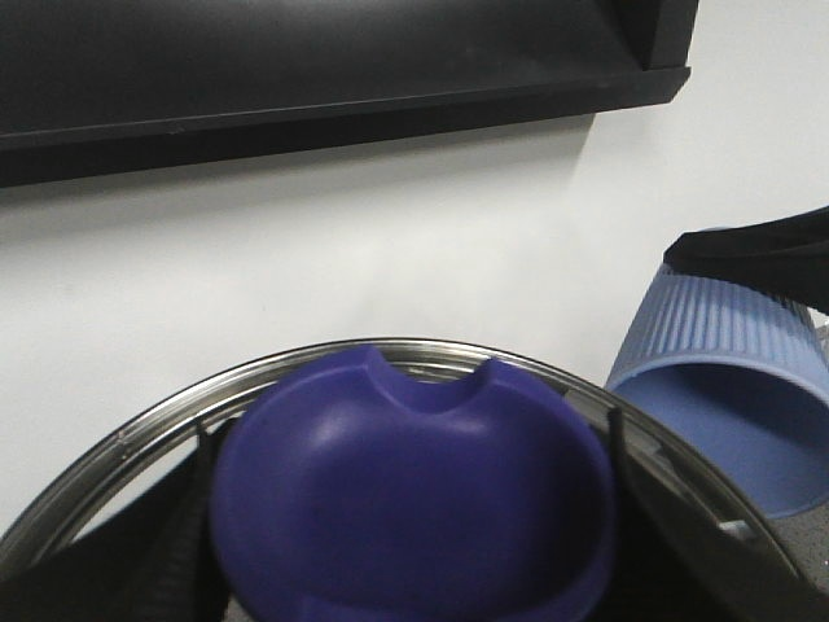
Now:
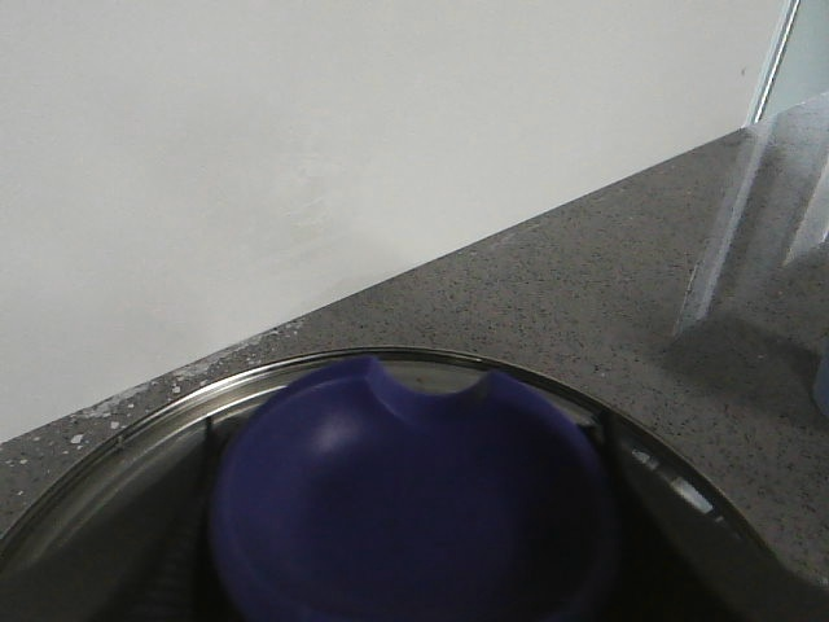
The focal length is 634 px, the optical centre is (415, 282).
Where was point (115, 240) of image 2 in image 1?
hidden
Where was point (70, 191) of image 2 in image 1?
hidden
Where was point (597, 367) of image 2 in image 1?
hidden
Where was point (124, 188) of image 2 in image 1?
hidden
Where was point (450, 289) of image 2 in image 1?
hidden
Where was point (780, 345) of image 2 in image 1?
out of view
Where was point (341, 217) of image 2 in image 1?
hidden
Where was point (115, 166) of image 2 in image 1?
hidden
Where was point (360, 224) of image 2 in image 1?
hidden
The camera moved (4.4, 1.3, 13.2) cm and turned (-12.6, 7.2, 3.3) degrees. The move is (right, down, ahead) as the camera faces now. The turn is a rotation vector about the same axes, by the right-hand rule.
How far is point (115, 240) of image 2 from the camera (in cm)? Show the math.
In image 1: hidden, so can't triangulate
Depth ≈ 33.7 cm
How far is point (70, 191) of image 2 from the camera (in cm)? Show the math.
In image 1: hidden, so can't triangulate
Depth ≈ 31.2 cm
